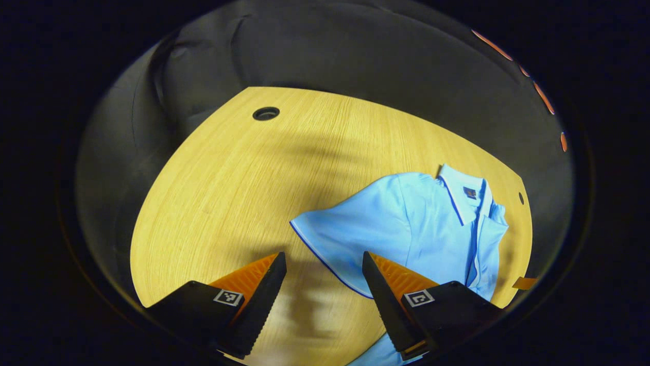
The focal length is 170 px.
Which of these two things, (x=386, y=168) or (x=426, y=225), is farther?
(x=386, y=168)

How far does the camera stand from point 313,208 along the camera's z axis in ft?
0.665

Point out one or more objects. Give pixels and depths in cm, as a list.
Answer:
- wooden table [226, 194]: 19.9 cm
- light blue polo shirt [427, 230]: 19.0 cm

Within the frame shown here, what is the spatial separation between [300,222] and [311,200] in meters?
0.038

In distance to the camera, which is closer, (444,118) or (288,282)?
(288,282)

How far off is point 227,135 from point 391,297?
0.347 m

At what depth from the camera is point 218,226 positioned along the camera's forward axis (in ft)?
0.571

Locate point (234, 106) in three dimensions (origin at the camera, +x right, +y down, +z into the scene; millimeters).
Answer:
(-217, -210, 314)

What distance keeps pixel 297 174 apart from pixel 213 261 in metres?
0.179

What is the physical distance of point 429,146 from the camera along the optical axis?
29.7 centimetres

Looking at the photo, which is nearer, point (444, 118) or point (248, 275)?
point (248, 275)

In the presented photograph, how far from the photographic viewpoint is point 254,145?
0.252 meters

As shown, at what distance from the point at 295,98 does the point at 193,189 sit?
30.8 centimetres

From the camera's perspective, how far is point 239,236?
0.172 m

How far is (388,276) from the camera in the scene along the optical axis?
0.317 feet

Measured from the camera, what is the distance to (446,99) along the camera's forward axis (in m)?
0.257

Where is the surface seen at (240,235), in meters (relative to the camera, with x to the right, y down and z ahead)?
(-0.103, 0.072, 0.173)

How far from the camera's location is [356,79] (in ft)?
0.941
